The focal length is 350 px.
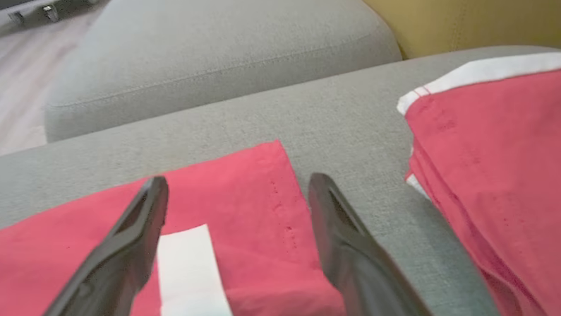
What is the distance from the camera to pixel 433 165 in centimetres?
17.1

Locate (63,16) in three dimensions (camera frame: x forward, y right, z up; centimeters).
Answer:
(223.4, -150.8, 99.2)

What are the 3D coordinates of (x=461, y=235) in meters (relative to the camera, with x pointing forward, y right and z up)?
(0.147, 0.071, -0.030)

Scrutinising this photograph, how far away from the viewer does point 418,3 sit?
0.504 metres

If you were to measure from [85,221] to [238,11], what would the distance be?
0.463 metres

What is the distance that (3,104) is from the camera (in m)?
1.286

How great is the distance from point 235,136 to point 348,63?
11.10 inches

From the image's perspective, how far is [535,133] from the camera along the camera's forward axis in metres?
0.164

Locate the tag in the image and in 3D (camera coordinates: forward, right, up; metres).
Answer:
(190, 286), at (0.142, -0.038, -0.054)

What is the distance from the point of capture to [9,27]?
228.5cm

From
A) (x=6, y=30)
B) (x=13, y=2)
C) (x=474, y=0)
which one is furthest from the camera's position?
(x=6, y=30)

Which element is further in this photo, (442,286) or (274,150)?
(274,150)

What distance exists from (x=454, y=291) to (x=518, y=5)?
0.423 metres

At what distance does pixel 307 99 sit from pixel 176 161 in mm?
132

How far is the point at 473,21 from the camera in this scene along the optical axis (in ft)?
1.517

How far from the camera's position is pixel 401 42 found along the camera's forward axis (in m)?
0.556

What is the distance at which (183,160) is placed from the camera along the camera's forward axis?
25.6 centimetres

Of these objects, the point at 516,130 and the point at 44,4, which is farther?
the point at 44,4
